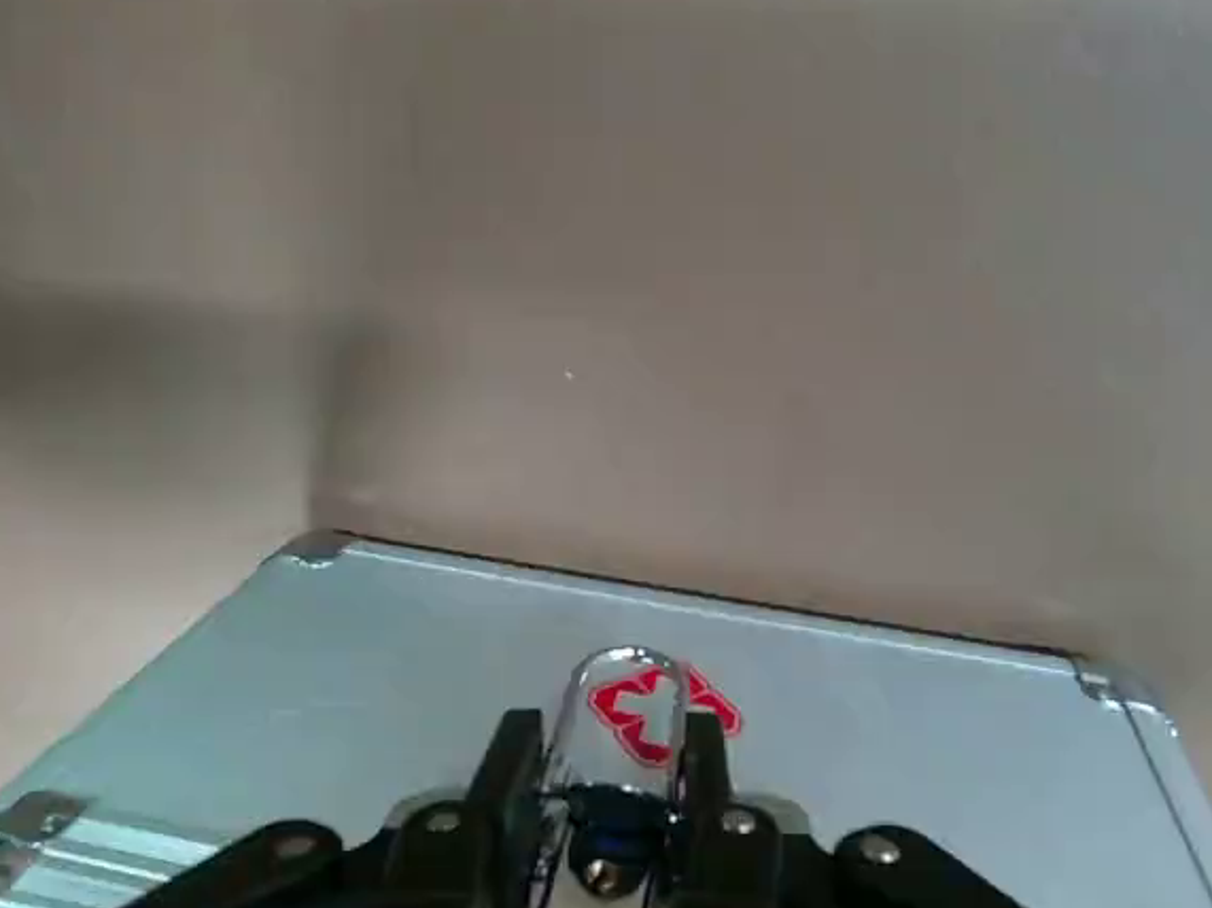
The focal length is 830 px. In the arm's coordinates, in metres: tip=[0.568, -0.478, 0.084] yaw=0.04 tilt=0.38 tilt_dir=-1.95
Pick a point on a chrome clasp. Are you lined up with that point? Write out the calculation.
Chrome clasp: pixel (625, 701)
Spot straight below the gripper: (616, 755)
Gap right in the picture ≈ -0.002 m
Gap up in the picture ≈ -0.006 m (measured in the arm's xy plane; from this camera angle, the point appears above the landing spot)
Picture right, in the arm's axes = (cos(yaw), sin(yaw)) = (cos(0.04), sin(0.04)) = (0.999, 0.040)
Picture up, in the arm's axes = (-sin(yaw), cos(yaw)) = (-0.040, 0.999)
Move = gap right · picture right + gap up · picture up = -0.002 · (0.999, 0.040) + (-0.006) · (-0.040, 0.999) = (-0.002, -0.006) m
Target = tip + move = (0.568, -0.478) + (-0.002, -0.006) = (0.566, -0.484) m
Length of the move = √((-0.002)² + (-0.006)²) = 0.006 m
Lined up (within 0.02 m)? 0.006 < 0.02, so yes
